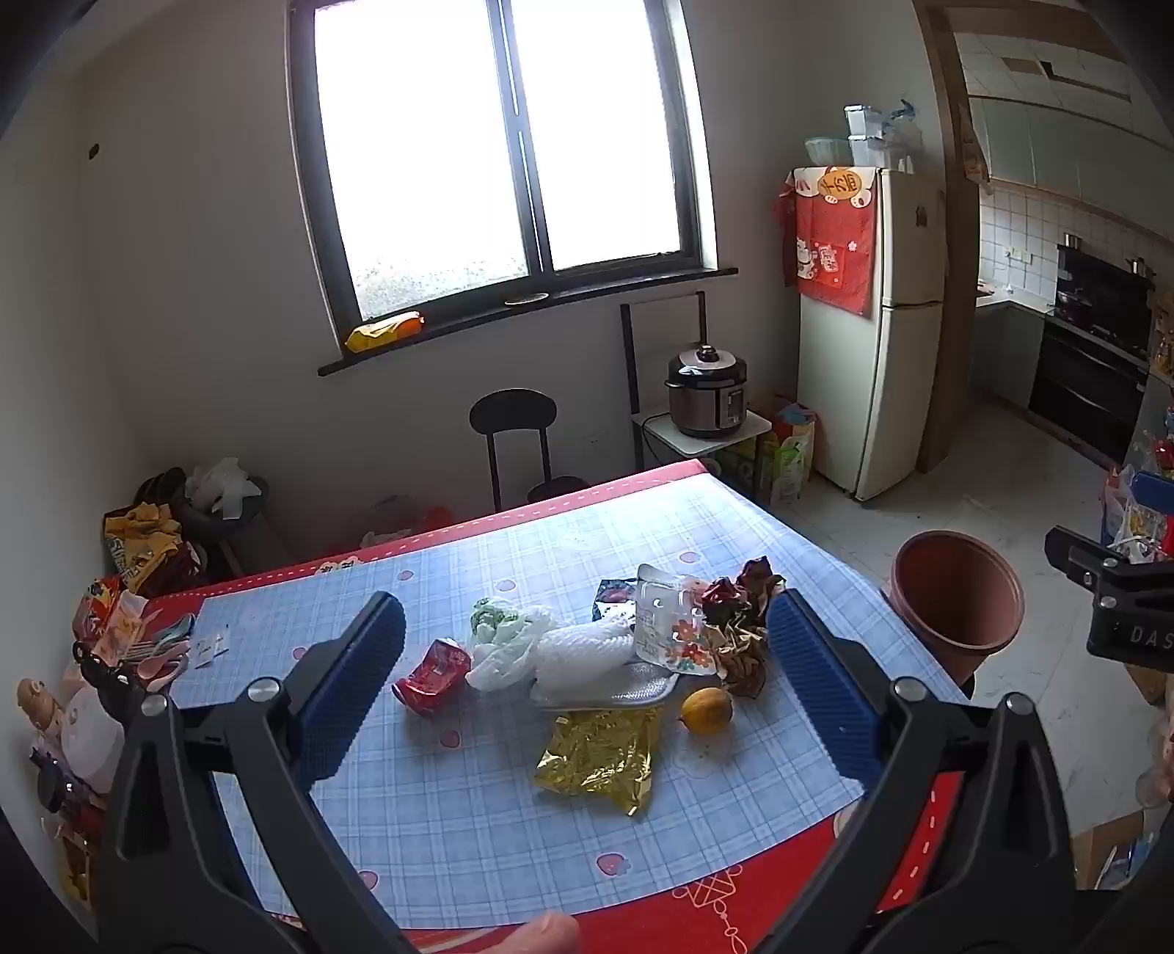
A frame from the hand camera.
**Question:** Moving straight at a fixed speed, which of the gold foil wrapper or the pressure cooker would take the camera fewer seconds to touch?
**Answer:** the gold foil wrapper

**Question:** If an object at the centre and the bin at (x=957, y=598) were listed from right to left, would the bin at (x=957, y=598) be listed after or before the centre object?
**Answer:** before

**Question:** If a depth cutoff kept only the closer of the yellow fruit at (x=704, y=709) and the pressure cooker, would the yellow fruit at (x=704, y=709) be cut out?
**Answer:** no

